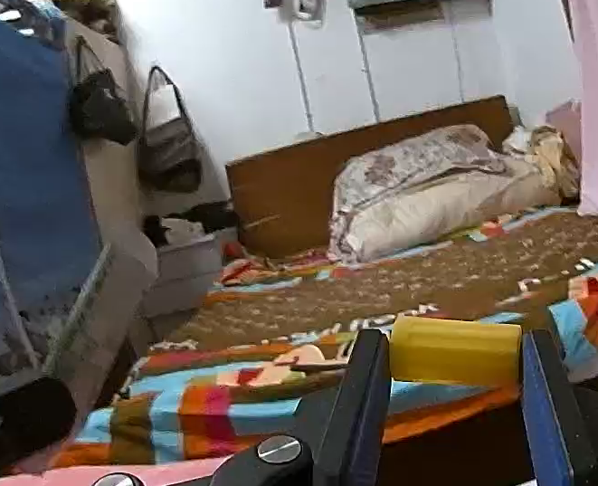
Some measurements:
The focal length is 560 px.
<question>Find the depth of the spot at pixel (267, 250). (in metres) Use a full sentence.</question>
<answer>The scene depth at the spot at pixel (267, 250) is 2.69 m.</answer>
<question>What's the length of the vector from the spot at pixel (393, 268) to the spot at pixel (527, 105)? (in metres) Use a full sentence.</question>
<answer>Between the spot at pixel (393, 268) and the spot at pixel (527, 105), the distance is 1.25 m.</answer>
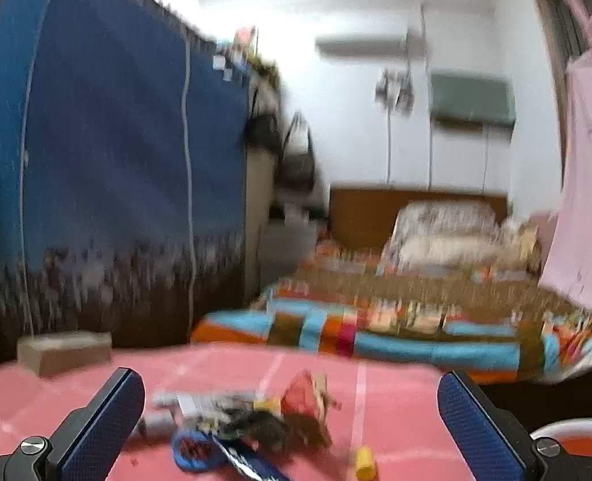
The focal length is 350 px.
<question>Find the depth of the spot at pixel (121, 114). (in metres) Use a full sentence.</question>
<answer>The scene depth at the spot at pixel (121, 114) is 1.03 m.</answer>
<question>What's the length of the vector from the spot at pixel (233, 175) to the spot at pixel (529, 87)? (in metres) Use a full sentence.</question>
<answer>Between the spot at pixel (233, 175) and the spot at pixel (529, 87), the distance is 2.15 m.</answer>
